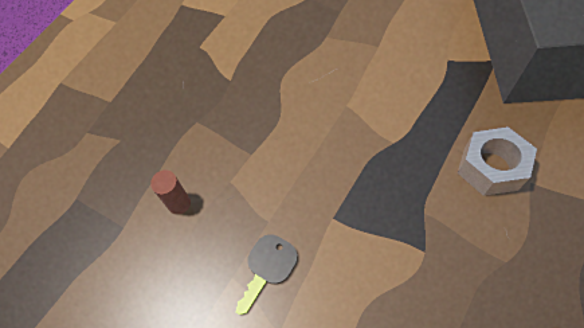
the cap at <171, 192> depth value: 9 in.
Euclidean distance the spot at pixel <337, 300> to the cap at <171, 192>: 4 in.
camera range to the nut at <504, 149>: 10 in.
